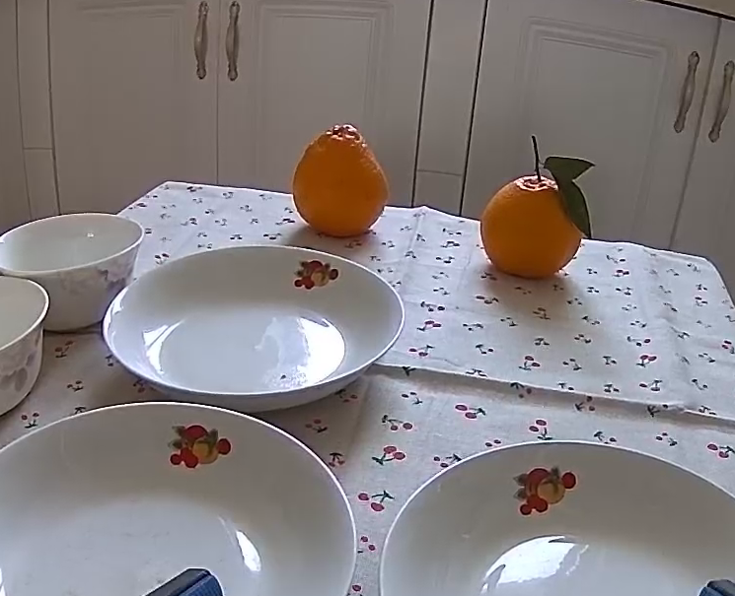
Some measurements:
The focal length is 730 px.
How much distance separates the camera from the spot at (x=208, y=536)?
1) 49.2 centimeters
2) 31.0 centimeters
2)
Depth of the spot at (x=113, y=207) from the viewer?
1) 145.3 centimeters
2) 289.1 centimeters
1)
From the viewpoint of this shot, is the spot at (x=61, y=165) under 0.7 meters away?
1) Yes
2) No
2)
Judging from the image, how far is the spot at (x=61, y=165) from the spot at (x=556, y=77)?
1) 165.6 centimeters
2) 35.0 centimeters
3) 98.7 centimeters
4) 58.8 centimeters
3)
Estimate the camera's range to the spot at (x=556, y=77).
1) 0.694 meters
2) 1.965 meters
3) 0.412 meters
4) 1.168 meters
4)
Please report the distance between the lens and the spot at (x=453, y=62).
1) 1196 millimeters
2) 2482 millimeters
1)
